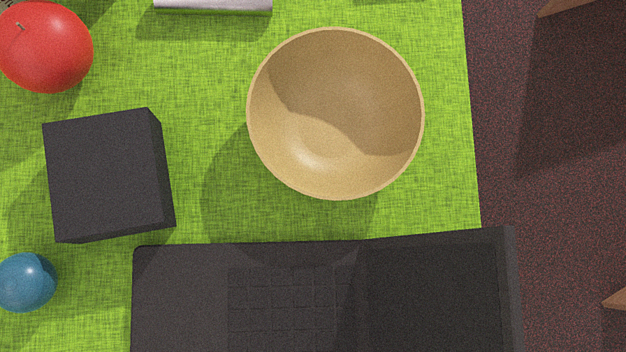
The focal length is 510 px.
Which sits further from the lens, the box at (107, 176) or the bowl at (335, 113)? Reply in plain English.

Of the bowl at (335, 113) and the box at (107, 176), the camera is farther from the bowl.

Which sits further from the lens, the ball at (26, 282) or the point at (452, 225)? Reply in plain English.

Of the point at (452, 225) and the ball at (26, 282), the camera is farther from the point at (452, 225).

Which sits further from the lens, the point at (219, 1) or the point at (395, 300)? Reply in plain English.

Of the point at (395, 300) and the point at (219, 1), the camera is farther from the point at (219, 1).

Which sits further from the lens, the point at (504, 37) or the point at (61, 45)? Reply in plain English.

Of the point at (61, 45) and the point at (504, 37), the camera is farther from the point at (504, 37).

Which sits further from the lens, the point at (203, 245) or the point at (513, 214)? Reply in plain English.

Of the point at (513, 214) and the point at (203, 245), the camera is farther from the point at (513, 214).

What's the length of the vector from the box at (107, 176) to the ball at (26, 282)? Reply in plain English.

Taking depth into account, the box at (107, 176) and the ball at (26, 282) are 10.4 cm apart.

